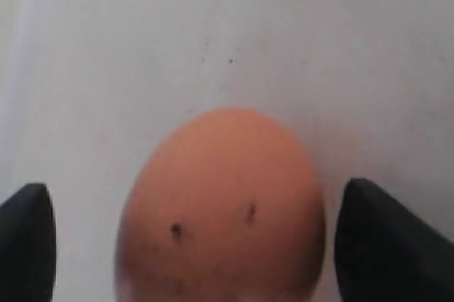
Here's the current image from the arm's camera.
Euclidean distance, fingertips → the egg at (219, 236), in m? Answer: 0.023
